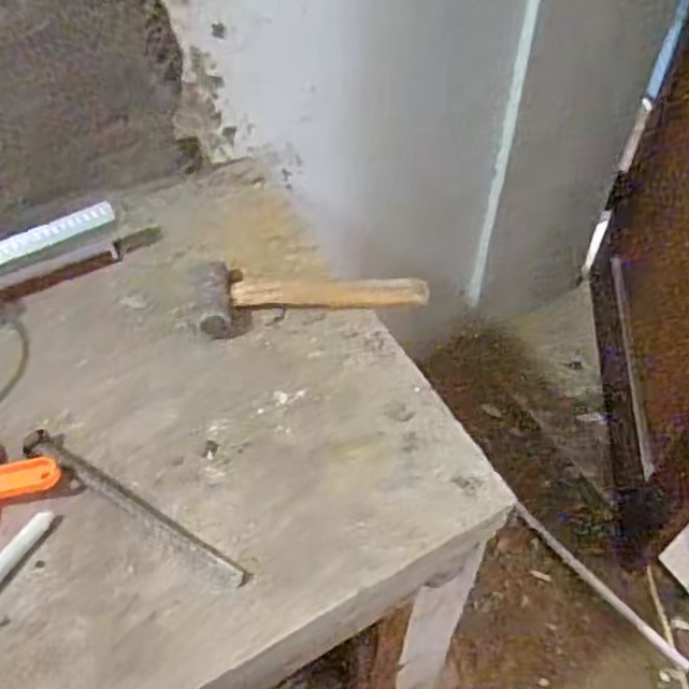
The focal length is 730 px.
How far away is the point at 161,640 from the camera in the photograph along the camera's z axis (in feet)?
1.993

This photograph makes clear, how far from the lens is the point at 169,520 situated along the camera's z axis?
0.673 meters

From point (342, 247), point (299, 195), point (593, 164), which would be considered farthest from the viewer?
point (593, 164)

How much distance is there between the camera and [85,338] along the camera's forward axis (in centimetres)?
79.8

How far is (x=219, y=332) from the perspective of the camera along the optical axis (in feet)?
2.611

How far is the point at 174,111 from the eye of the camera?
2.873 ft

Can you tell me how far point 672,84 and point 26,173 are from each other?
1.043 meters

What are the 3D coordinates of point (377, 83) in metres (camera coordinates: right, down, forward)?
(0.046, -0.363, 1.042)

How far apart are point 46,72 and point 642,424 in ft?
3.487

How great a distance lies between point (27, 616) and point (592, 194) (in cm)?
128.7

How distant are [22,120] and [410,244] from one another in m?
0.678

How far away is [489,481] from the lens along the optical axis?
703 millimetres

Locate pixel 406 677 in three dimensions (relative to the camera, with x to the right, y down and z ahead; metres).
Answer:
(0.104, 0.555, 1.188)

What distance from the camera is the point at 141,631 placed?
2.009 ft

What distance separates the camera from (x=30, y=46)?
0.745 meters

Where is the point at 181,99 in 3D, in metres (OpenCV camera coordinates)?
(-0.192, -0.287, 0.869)

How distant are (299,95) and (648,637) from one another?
3.465 feet

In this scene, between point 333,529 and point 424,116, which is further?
point 424,116

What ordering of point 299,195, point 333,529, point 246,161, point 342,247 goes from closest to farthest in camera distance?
1. point 333,529
2. point 246,161
3. point 299,195
4. point 342,247

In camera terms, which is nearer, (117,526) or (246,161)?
(117,526)

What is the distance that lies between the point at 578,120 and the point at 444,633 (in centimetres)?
97.7

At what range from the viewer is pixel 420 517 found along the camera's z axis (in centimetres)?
67.4

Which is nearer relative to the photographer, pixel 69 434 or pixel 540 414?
pixel 69 434
